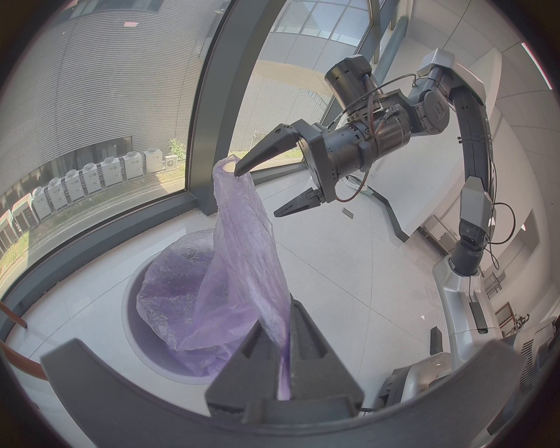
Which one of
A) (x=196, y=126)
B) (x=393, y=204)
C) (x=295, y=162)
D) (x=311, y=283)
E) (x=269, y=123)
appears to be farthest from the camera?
(x=393, y=204)

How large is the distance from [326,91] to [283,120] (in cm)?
69.0

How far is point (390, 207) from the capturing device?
2.169 meters

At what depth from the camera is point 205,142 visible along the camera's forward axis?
455 millimetres

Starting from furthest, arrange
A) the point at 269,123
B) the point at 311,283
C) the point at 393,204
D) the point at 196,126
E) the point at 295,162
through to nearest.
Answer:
the point at 393,204, the point at 295,162, the point at 269,123, the point at 311,283, the point at 196,126

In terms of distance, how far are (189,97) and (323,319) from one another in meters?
0.930

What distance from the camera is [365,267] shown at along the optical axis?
0.808m

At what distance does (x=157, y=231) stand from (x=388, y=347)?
107.2 centimetres

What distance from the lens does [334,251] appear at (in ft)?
2.635

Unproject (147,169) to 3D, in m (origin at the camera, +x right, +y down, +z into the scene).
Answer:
(-0.487, -0.202, 0.427)

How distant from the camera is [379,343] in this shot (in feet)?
1.534

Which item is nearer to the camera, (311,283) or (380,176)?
(311,283)

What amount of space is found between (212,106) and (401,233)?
2029mm

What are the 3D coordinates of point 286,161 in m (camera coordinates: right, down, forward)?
(0.066, -0.620, 1.424)

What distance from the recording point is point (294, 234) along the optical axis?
774mm

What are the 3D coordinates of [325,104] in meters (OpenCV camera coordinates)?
(0.460, -1.224, 1.263)

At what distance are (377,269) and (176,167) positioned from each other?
1.210 m

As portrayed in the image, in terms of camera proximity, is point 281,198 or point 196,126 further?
point 281,198

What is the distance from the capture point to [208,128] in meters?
0.425

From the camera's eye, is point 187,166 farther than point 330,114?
No

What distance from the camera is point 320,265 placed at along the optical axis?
685 millimetres

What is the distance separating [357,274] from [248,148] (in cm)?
95.9

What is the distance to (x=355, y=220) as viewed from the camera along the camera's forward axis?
125.3 cm
